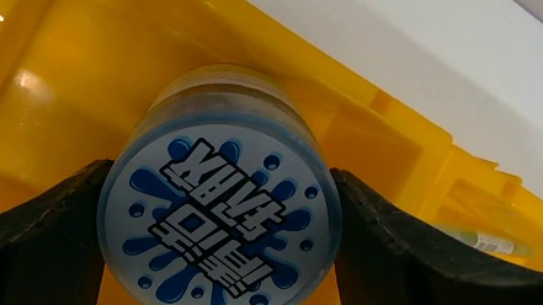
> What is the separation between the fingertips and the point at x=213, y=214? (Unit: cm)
3.4
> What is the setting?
It is a yellow-orange plastic bin next to a plain white surface.
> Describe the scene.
A round container with a pale lid is held between two dark gripper fingers, above or inside a yellow-orange plastic bin. The lid has blue splashes and bold white lettering with black outlines. A white surface lies beyond the bin, and a slim item with a barcode label is partly visible at the right.
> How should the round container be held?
Firmly by its sides, without squeezing hard.
